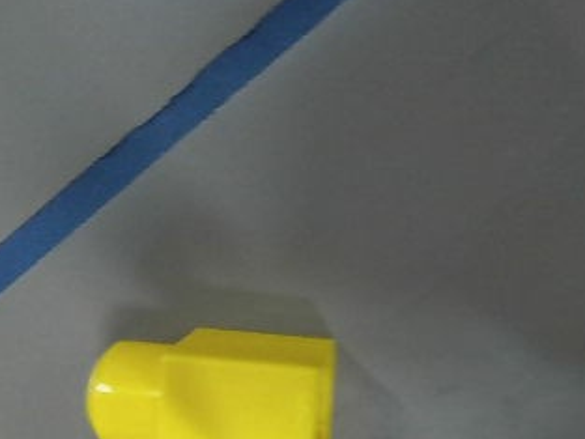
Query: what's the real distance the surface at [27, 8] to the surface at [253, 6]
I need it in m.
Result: 0.055
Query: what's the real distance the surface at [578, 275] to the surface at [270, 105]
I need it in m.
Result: 0.084
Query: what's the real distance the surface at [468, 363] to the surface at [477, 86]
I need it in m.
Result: 0.067
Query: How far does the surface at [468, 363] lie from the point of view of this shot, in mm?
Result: 208
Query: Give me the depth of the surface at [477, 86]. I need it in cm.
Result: 20.2
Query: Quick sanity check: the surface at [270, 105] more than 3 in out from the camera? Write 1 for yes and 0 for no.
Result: 1
